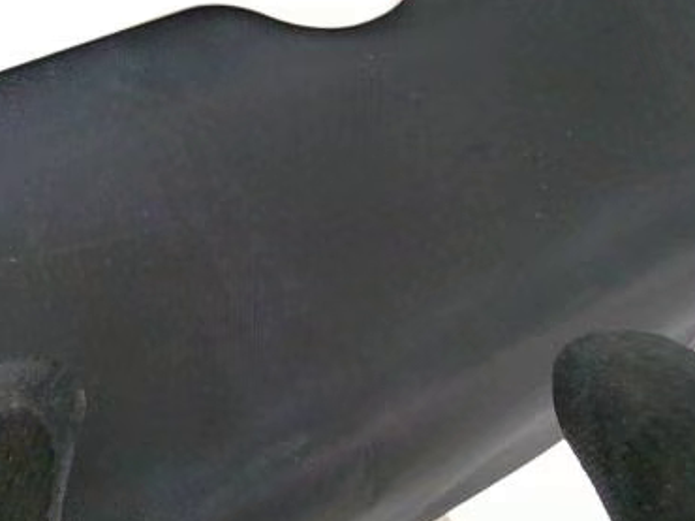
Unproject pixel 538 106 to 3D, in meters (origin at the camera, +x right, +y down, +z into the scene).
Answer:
(0.052, -0.042, 0.217)

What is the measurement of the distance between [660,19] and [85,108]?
173mm

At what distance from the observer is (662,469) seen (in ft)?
0.269

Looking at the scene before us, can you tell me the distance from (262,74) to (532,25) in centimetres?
8.4

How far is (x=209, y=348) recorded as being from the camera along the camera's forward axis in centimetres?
16.4

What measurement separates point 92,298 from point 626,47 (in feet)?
0.558

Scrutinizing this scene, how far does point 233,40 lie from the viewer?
0.198 m

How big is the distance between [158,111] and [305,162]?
0.037 metres

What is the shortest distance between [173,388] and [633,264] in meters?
0.123

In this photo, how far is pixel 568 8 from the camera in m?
0.236

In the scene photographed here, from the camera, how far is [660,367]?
0.088m

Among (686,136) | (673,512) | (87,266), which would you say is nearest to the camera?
(673,512)

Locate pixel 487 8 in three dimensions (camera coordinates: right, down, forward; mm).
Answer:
(40, -72, 227)

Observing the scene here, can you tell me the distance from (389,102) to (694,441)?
0.461 ft

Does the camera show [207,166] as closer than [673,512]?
No

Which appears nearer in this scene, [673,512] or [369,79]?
[673,512]

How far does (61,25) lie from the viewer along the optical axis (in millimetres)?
168

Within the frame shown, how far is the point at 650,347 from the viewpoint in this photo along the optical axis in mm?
93

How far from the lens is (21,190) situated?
0.164 m

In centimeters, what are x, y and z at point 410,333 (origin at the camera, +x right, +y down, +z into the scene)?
(1.4, 1.7, 18.0)

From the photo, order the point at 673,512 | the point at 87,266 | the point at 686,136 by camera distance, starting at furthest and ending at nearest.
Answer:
the point at 686,136, the point at 87,266, the point at 673,512

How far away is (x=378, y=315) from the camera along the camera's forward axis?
0.179 metres
